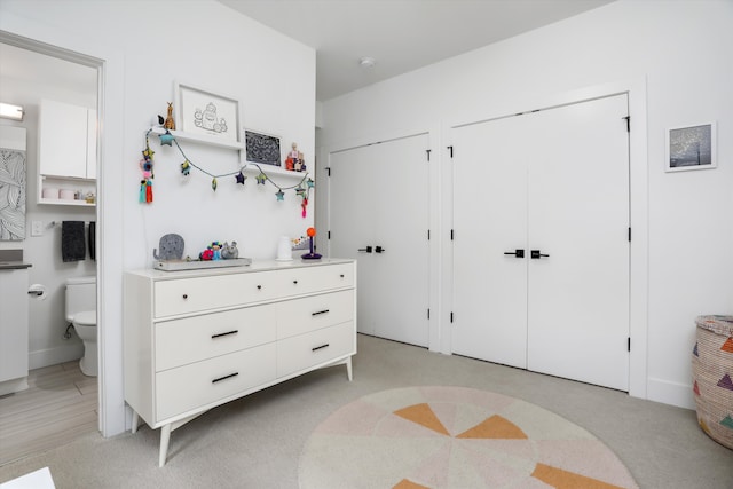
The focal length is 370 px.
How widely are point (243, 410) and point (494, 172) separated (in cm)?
247

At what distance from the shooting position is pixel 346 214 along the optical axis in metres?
3.95

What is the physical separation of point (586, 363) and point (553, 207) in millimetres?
1116

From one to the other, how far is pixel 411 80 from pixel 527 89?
1073mm

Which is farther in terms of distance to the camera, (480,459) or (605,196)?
(605,196)

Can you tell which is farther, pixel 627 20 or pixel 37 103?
pixel 37 103

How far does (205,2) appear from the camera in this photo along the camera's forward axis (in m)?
2.29

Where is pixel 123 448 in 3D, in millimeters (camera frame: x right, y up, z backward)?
(-1186, -993, -1796)

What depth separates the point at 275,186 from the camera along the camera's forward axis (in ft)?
8.79

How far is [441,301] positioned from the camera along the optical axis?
129 inches

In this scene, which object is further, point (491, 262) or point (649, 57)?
point (491, 262)

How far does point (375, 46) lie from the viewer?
297cm

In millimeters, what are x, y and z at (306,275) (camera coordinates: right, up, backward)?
(-374, -192, -2291)

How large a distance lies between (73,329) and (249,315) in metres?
2.25

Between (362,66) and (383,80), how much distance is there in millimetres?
386

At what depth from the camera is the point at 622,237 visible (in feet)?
7.92

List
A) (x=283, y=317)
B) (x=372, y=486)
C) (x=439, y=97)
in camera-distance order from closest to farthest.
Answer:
(x=372, y=486) < (x=283, y=317) < (x=439, y=97)

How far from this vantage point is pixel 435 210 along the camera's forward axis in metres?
3.27

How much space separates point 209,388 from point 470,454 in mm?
1293

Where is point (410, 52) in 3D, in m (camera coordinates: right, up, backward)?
(0.37, 1.60, -3.07)

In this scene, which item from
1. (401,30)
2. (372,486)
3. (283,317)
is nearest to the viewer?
(372,486)

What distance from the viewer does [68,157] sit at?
3.08 meters

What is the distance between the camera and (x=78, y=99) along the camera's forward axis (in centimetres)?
326
